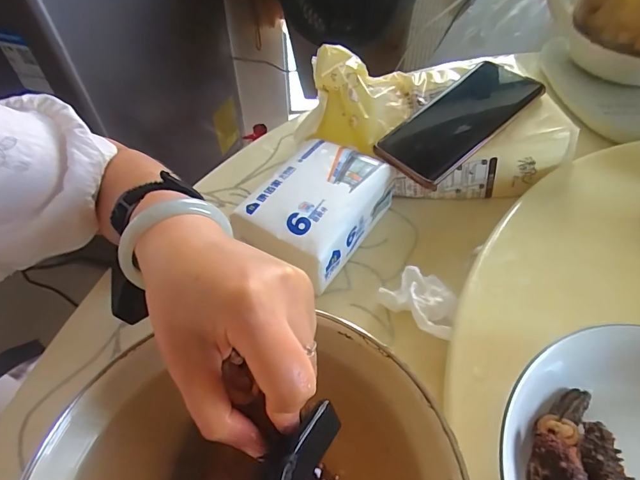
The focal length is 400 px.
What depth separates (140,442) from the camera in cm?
22.6

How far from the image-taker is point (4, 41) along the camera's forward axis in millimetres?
615

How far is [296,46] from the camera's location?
107.5cm

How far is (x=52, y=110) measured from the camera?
0.31m

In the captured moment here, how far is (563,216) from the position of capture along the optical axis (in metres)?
0.35

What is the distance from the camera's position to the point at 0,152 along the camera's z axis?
0.858ft

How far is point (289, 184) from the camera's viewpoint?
0.34 m

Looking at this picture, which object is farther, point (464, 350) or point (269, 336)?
point (464, 350)

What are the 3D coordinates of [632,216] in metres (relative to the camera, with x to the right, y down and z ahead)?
(0.273, -0.020, 0.348)

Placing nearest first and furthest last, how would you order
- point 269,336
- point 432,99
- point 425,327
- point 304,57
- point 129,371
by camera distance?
1. point 269,336
2. point 129,371
3. point 425,327
4. point 432,99
5. point 304,57

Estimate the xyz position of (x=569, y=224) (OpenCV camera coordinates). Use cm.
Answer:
(21.4, -1.3, 34.1)

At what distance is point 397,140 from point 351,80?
0.255 ft

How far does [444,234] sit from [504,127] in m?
0.12

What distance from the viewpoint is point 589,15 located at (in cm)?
49.1

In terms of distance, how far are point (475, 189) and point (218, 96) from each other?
96.9 centimetres

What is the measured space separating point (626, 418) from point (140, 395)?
0.920 feet

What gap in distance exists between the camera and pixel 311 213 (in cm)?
32.7

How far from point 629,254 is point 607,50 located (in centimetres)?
28.9

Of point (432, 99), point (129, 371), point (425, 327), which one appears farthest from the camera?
point (432, 99)

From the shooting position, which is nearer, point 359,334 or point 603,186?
point 359,334

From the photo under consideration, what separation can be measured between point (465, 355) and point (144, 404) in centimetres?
20.3

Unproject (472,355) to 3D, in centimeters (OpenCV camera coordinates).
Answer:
(10.2, 7.7, 26.5)
